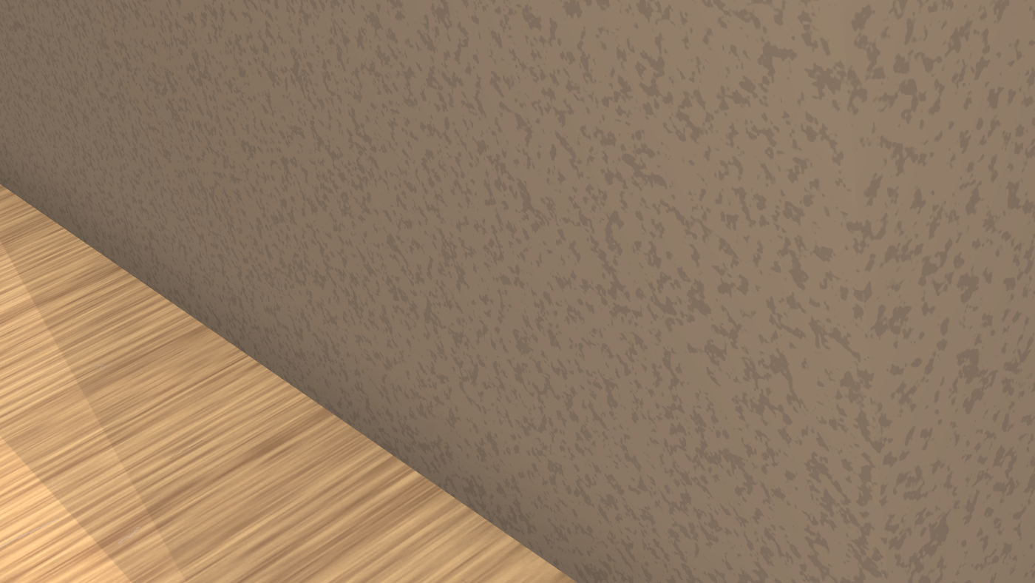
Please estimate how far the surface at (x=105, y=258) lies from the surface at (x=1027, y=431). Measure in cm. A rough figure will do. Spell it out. forty centimetres
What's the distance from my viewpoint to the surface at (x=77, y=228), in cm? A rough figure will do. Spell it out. fifty-eight centimetres
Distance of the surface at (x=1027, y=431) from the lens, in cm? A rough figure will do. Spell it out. twenty-five centimetres
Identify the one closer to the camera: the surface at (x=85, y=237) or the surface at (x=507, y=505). the surface at (x=507, y=505)
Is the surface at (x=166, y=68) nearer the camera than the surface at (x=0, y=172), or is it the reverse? the surface at (x=166, y=68)
